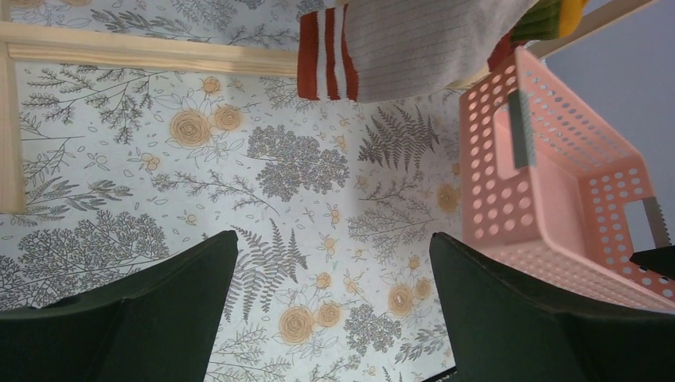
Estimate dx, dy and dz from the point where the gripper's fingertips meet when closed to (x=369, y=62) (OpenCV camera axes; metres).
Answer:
(0.023, -0.108, 0.081)

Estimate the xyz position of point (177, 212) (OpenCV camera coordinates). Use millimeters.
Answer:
(-159, 17, 333)

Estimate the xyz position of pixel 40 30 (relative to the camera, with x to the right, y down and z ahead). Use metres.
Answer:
(-0.234, -0.129, 0.266)

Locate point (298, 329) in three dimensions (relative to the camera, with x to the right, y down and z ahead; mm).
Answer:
(-44, 148, 373)

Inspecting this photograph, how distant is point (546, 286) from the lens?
8.7cm

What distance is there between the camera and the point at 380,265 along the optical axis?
43.9 cm

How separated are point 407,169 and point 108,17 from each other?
0.39m

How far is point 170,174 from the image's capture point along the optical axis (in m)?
0.34

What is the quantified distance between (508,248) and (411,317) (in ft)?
0.71

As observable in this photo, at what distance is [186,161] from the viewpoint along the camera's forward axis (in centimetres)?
34.5

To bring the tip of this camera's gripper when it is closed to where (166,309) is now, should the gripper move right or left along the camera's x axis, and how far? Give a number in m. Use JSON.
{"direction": "left", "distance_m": 0.043}

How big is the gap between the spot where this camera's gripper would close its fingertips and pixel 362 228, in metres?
0.29

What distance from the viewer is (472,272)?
10.4 cm

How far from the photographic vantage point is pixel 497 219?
0.949 ft

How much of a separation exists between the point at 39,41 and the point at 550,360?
377mm

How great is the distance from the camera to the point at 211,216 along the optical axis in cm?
34.8

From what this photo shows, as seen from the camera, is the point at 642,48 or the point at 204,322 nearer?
the point at 204,322

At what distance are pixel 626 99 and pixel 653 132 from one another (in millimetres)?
81

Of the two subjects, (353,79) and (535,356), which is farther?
(353,79)

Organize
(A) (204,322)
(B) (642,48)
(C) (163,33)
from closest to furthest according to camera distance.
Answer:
(A) (204,322) → (C) (163,33) → (B) (642,48)

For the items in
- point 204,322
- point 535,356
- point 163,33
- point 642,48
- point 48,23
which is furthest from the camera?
point 642,48

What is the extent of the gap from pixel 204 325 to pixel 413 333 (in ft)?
1.28

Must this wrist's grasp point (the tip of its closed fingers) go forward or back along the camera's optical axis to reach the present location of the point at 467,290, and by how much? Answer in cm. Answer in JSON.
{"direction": "back", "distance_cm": 4.2}

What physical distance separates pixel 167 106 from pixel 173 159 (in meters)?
0.06

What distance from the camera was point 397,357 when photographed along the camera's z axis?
43.0 cm

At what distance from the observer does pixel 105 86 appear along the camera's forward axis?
0.32 meters
